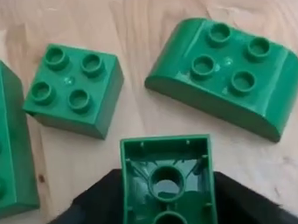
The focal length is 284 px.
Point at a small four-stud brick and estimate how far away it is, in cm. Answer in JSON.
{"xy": [74, 88], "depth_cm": 10.3}
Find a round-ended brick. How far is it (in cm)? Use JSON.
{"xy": [230, 77], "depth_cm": 10.0}
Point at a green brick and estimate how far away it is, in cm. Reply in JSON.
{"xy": [169, 208], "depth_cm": 9.3}
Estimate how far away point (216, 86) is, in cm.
10.0
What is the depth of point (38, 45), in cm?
12.9
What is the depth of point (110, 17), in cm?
13.1
